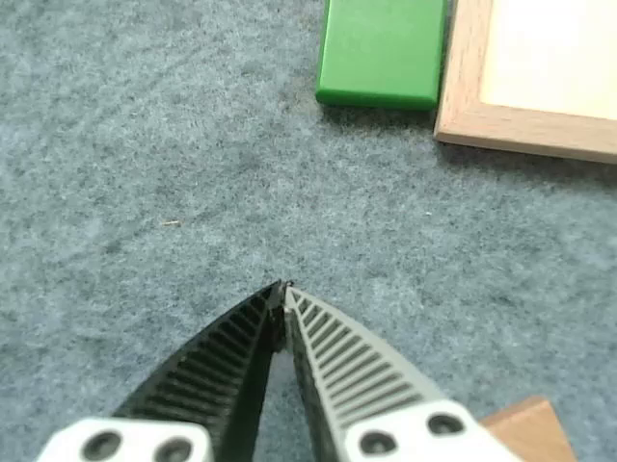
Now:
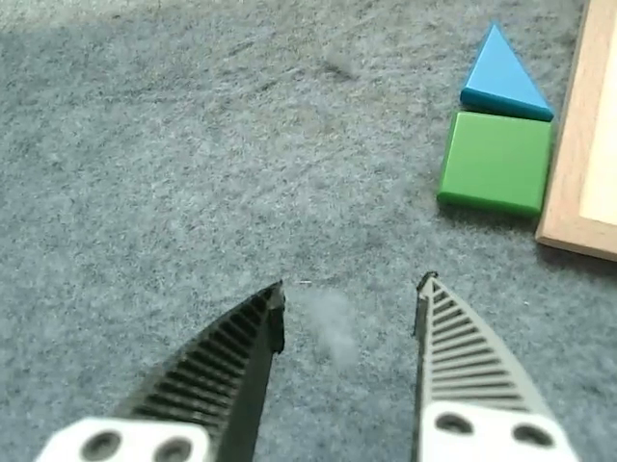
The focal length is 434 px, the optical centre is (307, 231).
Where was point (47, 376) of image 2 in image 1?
out of view
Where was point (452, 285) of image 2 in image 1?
[344, 205]
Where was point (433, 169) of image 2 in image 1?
[312, 63]
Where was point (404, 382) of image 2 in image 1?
hidden
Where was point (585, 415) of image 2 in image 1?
[496, 328]
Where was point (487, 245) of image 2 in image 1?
[381, 151]
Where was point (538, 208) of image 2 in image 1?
[434, 98]
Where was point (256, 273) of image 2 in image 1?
[110, 220]
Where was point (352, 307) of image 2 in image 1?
[231, 245]
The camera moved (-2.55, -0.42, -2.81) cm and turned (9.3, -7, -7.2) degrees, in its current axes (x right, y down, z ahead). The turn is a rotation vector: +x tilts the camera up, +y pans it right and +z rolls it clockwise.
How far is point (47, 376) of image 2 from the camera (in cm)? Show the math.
Same point in image 1: out of view, so can't triangulate
Depth by eye ≈ 18.2 cm
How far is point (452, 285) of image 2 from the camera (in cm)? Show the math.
Same point in image 1: (344, 205)
Lens distortion: small
Without the rotation = (344, 205) rotated by (-9.3, 7, 7.2) degrees = (397, 284)
Parallax in x = 397 - 452 = -55 px
Pixels from centre = 397 - 307 = 90 px
Depth = (focal length · move right - pixels from centre · move ahead) / parallax = (434 · (-2.55) - 90 · (-2.81)) / (-55) = (-1106.7 - (-252.9)) / (-55) = -853.8 / (-55) = 15.5 cm
